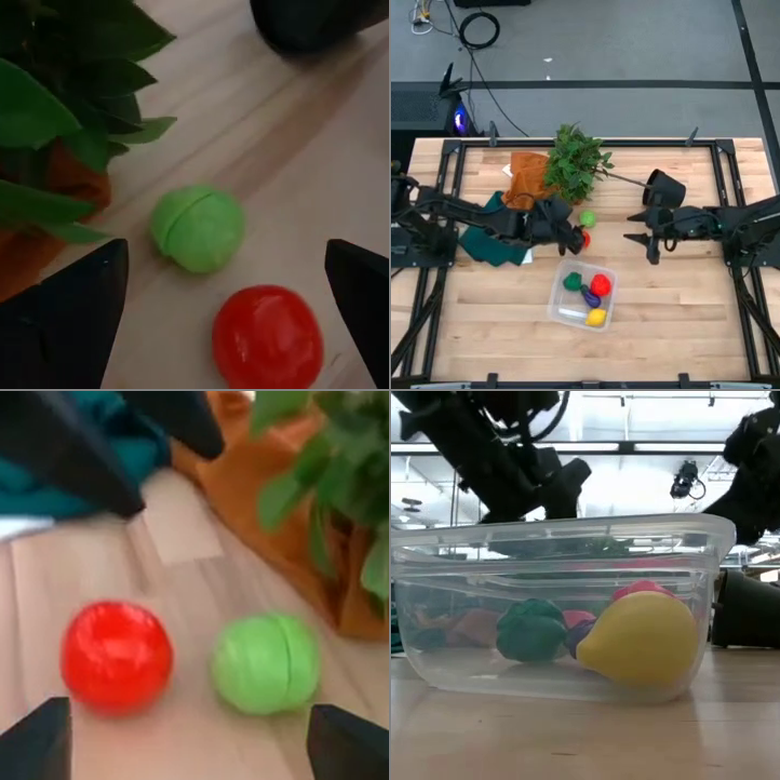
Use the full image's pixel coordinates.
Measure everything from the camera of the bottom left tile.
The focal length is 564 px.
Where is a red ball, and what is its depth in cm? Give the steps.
Position in the image: (116, 656)
Endpoints: (117, 600), (117, 716)
Apparent size = 716 - 600 = 116 px
Real size ~ 5.4 cm
Distance from the camera = focal length * real size / apparent size = 564 * 5.4 / 116 = 26.3 cm
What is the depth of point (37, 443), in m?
0.196
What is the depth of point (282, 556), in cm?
34.3
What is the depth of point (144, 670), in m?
0.253
